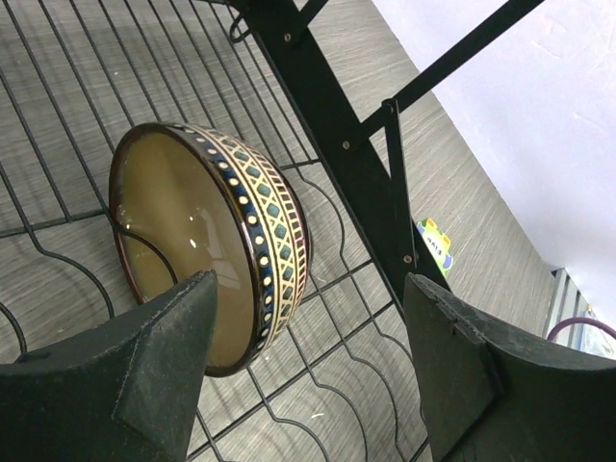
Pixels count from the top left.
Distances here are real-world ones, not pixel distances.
How far apart, point to point, are pixel (x=319, y=256) and pixel (x=68, y=61)? Reply in plain English. It comes to 20.6 cm.
From the camera's point of view, is pixel (x=98, y=238) more than 40 cm away? No.
Who's farther from the camera here, pixel (x=394, y=32) or pixel (x=309, y=400)? Reply in plain English. pixel (x=394, y=32)
Tell me if pixel (x=102, y=131) is nearer to the camera than 10 cm. No.
Which is the more distant of pixel (x=359, y=198) and pixel (x=68, y=61)? Reply in plain English. Pixel (x=359, y=198) is further away.
Looking at this photo, what's the depth of pixel (x=319, y=256)? Reply in plain English. Roughly 31.8 cm from the viewpoint.
